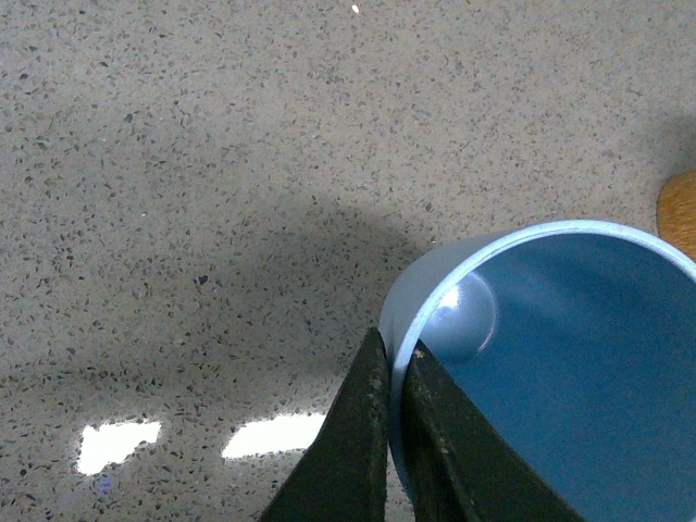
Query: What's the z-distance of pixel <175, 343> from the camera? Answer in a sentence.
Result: In camera coordinates, pixel <175, 343> has a depth of 0.174 metres.
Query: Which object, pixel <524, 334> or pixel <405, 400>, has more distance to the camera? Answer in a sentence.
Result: Measured from the camera, the farther of pixel <524, 334> and pixel <405, 400> is pixel <524, 334>.
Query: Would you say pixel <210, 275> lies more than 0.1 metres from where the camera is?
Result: Yep.
